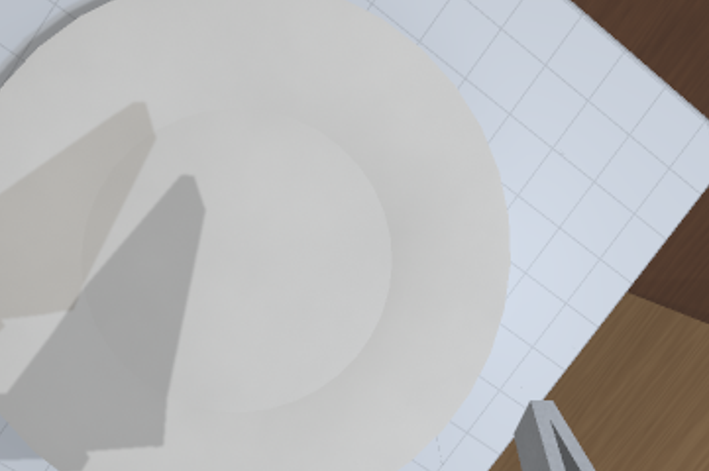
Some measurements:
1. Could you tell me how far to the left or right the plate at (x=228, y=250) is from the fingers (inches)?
It comes to 0.6 in to the left.
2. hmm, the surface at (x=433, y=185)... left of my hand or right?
Going by the photo, right.
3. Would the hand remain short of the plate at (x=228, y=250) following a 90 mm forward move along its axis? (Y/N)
Y.
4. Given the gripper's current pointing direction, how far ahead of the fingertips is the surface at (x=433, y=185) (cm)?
About 15.1 cm along the axis.
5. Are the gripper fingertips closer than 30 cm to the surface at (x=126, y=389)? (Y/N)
Y.
